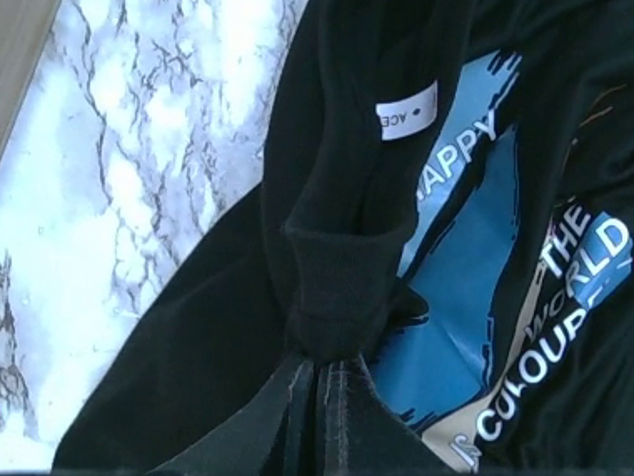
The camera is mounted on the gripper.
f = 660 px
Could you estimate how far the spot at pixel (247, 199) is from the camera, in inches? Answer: 10.8 in from the camera.
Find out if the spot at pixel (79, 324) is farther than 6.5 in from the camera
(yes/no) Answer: Yes
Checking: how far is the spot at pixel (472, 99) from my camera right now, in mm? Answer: 270 mm.
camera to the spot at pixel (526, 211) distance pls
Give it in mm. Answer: 252 mm, roughly.
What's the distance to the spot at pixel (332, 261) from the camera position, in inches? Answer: 5.4 in.
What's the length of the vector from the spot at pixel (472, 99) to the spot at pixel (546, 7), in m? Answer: approx 0.045 m
